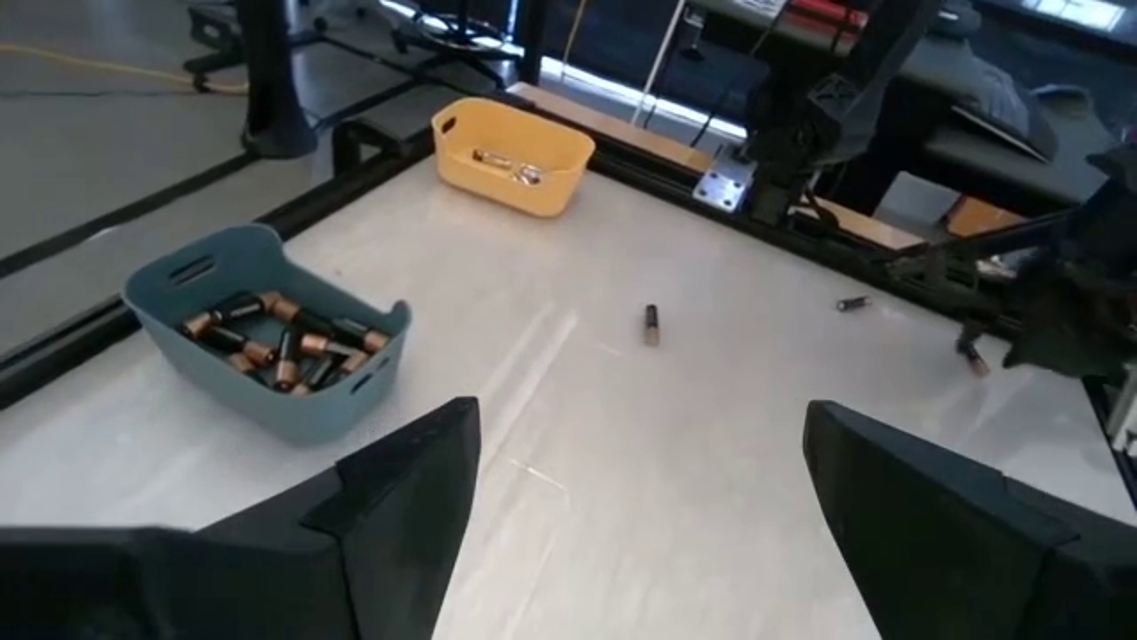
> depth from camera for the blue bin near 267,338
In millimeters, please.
399
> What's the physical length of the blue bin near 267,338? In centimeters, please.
16.5
